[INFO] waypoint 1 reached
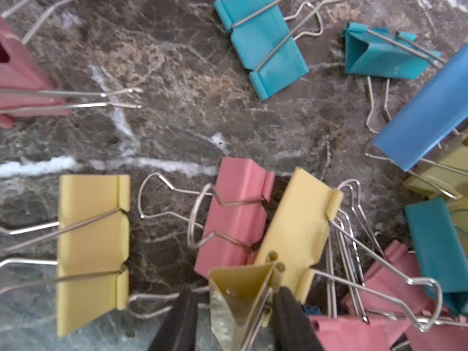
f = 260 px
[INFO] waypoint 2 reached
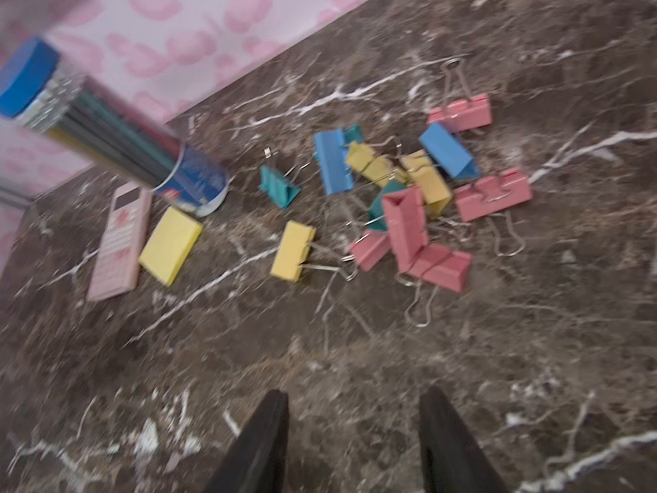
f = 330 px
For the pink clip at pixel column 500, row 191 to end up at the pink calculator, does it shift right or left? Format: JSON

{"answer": "left"}

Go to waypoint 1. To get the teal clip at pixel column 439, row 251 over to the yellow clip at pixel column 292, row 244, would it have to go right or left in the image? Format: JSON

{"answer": "left"}

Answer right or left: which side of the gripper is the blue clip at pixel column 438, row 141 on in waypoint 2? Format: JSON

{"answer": "right"}

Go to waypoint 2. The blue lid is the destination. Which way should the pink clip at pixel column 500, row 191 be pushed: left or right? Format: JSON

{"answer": "left"}

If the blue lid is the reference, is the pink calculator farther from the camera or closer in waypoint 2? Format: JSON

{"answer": "farther"}

